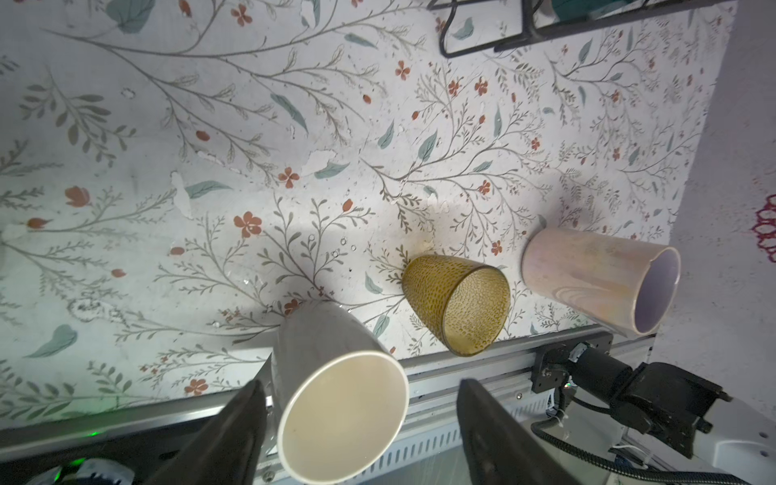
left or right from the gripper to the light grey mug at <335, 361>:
left
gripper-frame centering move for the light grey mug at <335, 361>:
1.4 cm to the left, then 3.2 cm down
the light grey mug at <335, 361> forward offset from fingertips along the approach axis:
4.2 cm
